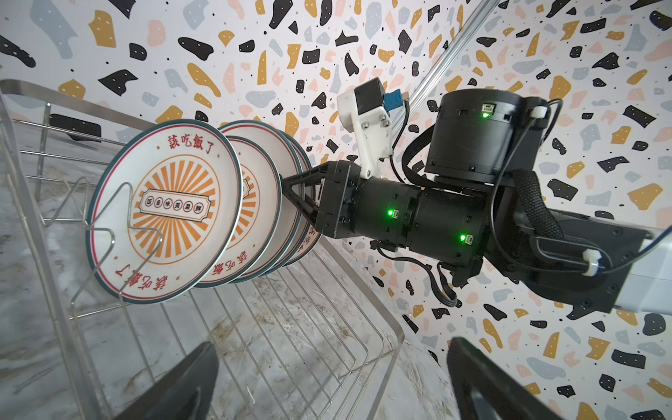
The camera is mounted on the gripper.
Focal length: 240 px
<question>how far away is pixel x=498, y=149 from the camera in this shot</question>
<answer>Approximately 7 inches.</answer>
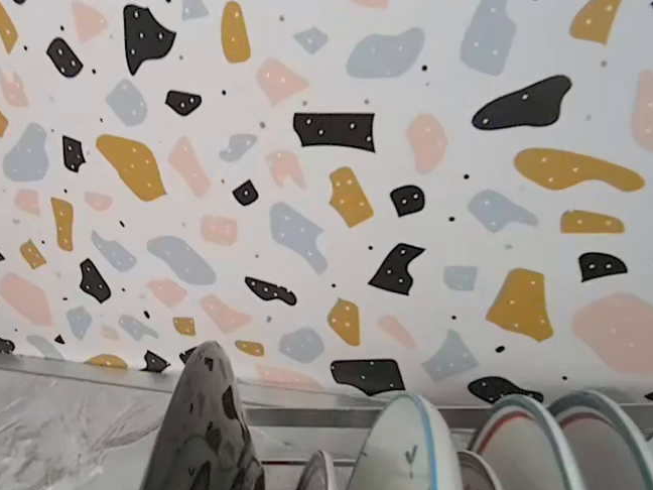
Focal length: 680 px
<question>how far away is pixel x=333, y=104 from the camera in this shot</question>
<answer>Approximately 18 inches.</answer>
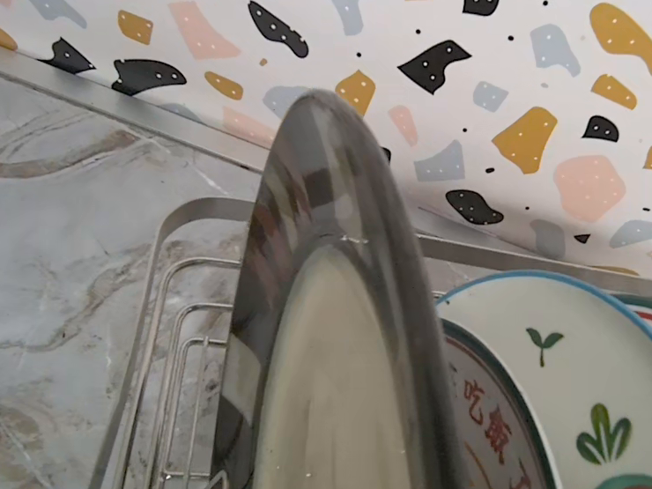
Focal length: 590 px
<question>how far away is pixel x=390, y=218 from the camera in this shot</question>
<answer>Approximately 4 inches.</answer>
